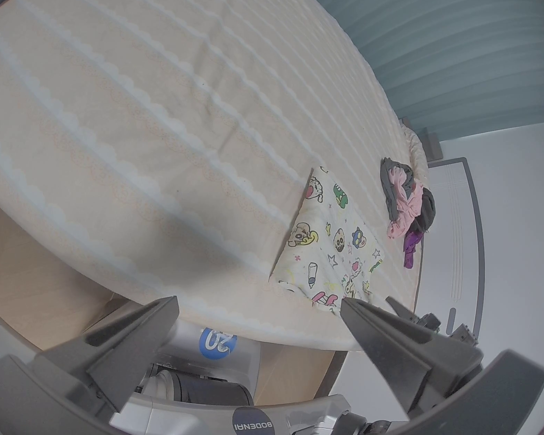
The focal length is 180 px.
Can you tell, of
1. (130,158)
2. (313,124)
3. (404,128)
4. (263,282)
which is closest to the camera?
(130,158)

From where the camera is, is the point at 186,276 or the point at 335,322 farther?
the point at 335,322

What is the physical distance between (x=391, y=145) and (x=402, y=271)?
23.39 inches

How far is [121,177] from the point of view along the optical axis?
0.447ft

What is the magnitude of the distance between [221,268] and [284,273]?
0.078m

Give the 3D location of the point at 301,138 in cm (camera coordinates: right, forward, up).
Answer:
(5.5, 31.1, 14.5)

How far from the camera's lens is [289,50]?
0.327m

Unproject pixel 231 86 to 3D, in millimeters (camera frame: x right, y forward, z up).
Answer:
(-57, 224, 193)

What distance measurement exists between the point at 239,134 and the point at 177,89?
10.1 centimetres

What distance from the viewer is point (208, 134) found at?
20.0cm

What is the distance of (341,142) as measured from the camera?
0.409m

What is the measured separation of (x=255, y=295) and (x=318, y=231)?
0.402ft

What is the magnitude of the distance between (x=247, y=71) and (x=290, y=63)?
146 millimetres

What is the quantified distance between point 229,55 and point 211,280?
0.337 m

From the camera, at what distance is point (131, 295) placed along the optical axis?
0.471 feet

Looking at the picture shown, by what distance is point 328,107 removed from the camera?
0.393 metres

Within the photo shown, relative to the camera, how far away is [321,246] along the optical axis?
251 millimetres

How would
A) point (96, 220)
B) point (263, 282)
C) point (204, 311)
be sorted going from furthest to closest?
1. point (263, 282)
2. point (204, 311)
3. point (96, 220)

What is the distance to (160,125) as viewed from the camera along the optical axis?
163 millimetres

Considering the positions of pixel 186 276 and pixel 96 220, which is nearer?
pixel 96 220

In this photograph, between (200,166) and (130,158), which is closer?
(130,158)

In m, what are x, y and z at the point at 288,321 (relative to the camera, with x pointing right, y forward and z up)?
(0.028, 0.263, -0.165)

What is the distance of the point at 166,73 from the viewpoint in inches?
6.44
